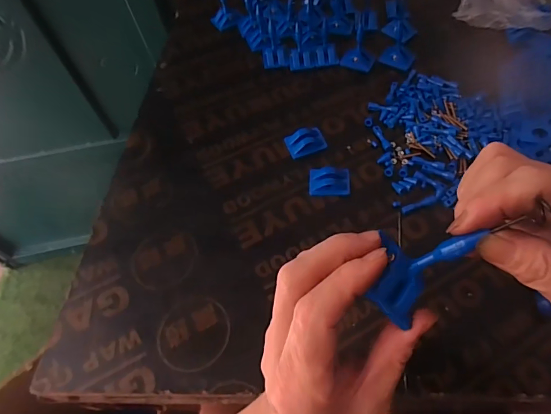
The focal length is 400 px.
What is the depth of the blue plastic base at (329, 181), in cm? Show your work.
Edge pixels: (308, 182), (350, 182)
Real size ~ 4.5 cm
Size in the image = 350 - 308 = 42 px
Distance = focal length * real size / size in the image = 400 * 4.5 / 42 = 42.9 cm
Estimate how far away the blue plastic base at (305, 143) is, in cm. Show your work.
Edge pixels: (287, 148), (322, 135)
Real size ~ 4.5 cm
Size in the image = sqrt((322 - 287)**2 + (148 - 135)**2) = 37 px
Distance = focal length * real size / size in the image = 400 * 4.5 / 37 = 48.6 cm
